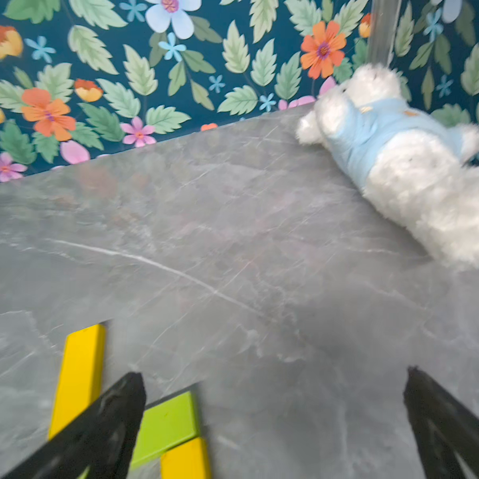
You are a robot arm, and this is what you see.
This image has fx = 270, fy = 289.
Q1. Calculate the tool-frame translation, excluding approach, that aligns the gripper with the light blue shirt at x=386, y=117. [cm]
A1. In the end effector's frame, pointing the fingers straight at the light blue shirt at x=386, y=117 calls for a shift of 11.1 centimetres to the right and 6.6 centimetres up.

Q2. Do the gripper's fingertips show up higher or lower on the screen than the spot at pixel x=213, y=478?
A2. In the photo, the gripper's fingertips appear higher than the spot at pixel x=213, y=478.

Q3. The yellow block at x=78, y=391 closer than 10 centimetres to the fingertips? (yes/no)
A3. No.

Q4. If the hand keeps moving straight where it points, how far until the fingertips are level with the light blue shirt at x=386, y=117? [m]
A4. The approach depth from the fingertips to the light blue shirt at x=386, y=117 is about 0.210 metres.

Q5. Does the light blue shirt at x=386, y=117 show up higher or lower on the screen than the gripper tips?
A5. The light blue shirt at x=386, y=117 is higher in the image.

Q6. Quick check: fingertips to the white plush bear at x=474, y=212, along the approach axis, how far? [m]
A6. Along the gripper's pointing direction, the white plush bear at x=474, y=212 lies ahead of the fingertips by 0.110 metres.

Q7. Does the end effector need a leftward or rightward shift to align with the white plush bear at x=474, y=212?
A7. The lateral correction needed for the white plush bear at x=474, y=212 is to the right.

